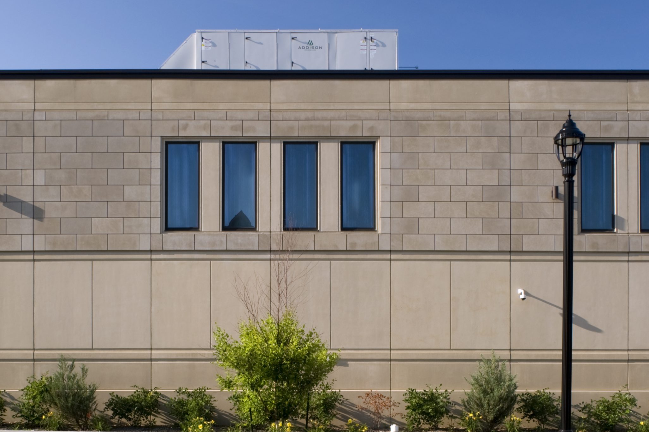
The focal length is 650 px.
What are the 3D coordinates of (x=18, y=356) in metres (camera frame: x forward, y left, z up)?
(14.94, 7.35, -3.38)

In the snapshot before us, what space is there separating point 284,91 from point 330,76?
119 centimetres

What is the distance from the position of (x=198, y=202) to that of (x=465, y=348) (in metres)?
7.34

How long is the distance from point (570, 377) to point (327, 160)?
7.35 meters

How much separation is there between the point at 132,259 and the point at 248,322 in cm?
323

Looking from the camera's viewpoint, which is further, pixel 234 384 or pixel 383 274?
pixel 383 274

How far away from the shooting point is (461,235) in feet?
52.2

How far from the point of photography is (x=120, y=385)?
15.0m

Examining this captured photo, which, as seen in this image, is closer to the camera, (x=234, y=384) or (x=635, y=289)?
(x=234, y=384)

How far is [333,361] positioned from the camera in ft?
39.9

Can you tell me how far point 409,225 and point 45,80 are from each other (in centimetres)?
956

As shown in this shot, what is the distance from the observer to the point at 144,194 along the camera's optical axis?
15384 millimetres

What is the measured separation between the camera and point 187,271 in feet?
50.5

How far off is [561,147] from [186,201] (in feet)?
27.7

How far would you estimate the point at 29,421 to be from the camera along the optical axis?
1418cm

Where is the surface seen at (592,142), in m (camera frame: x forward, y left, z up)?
(16.45, -6.54, 1.79)

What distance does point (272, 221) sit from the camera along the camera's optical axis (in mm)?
15629

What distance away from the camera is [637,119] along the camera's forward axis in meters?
16.5

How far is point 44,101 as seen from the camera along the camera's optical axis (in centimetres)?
1538

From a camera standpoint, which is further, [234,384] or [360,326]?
[360,326]

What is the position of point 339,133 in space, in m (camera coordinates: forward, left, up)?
(15.84, -0.36, 1.99)
